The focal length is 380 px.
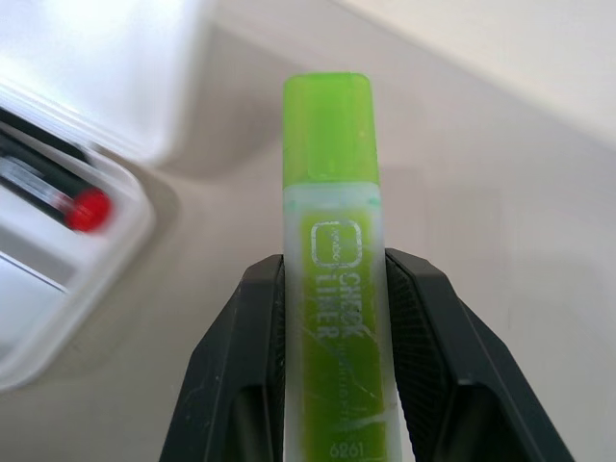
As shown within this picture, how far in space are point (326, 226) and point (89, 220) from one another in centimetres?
11.0

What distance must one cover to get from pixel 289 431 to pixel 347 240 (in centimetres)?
4.3

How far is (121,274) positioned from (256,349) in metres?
0.110

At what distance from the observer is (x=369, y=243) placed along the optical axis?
8.7cm

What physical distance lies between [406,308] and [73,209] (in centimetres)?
13.5

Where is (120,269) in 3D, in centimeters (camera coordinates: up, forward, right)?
(-1.6, 15.2, -7.3)

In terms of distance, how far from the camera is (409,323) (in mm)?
72

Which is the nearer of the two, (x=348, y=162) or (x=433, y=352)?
(x=433, y=352)

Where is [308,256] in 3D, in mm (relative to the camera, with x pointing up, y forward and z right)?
(-6, 86, 1)

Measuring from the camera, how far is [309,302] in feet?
0.271

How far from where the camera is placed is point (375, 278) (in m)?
0.086

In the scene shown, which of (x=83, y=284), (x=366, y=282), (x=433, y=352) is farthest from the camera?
(x=83, y=284)

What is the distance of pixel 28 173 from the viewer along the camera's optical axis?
0.494 feet

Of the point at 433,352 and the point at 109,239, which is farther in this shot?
the point at 109,239

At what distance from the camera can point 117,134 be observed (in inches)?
6.38

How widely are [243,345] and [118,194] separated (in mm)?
128

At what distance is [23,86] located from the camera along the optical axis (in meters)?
0.164

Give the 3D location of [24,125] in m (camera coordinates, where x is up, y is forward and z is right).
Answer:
(0.044, 0.158, -0.117)

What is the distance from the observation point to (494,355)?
0.201 feet

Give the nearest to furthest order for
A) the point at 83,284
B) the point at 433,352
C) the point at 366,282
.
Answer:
1. the point at 433,352
2. the point at 366,282
3. the point at 83,284

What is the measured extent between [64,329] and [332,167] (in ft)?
0.388

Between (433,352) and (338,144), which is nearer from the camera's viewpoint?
(433,352)

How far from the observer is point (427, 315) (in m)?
0.066
